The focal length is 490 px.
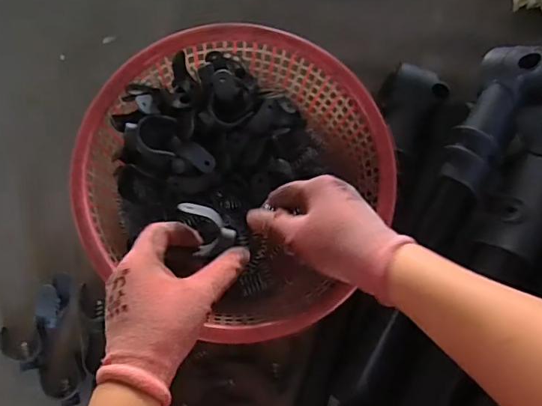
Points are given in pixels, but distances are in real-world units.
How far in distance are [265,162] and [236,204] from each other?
5.4cm

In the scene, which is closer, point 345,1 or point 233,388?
point 233,388

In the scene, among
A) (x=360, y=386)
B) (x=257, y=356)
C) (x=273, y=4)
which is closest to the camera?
(x=360, y=386)

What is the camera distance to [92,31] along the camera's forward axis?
58.7 centimetres

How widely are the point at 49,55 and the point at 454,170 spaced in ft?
1.57

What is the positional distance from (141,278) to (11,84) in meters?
0.35

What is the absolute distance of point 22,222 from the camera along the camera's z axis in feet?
1.70

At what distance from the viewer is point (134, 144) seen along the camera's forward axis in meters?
0.47

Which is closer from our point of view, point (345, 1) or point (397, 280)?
point (397, 280)

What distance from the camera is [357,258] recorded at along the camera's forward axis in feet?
1.18

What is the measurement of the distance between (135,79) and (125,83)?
0.01 m

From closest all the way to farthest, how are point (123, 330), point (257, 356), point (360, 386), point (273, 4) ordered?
point (123, 330), point (360, 386), point (257, 356), point (273, 4)

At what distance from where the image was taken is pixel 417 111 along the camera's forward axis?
530 mm

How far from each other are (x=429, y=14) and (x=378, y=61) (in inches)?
3.56

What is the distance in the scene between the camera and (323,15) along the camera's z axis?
625 millimetres

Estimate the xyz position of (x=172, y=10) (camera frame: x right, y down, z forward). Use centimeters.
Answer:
(-12.5, -24.5, 60.6)

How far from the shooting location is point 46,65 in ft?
1.86

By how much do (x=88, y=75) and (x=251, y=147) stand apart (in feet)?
0.74

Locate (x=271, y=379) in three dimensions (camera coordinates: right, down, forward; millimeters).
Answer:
(-1, 179, 502)

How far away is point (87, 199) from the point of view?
0.45 metres

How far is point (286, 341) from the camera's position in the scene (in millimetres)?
514

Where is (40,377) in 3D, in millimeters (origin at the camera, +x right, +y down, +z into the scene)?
(-233, 175, 485)

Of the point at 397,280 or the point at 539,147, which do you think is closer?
the point at 397,280
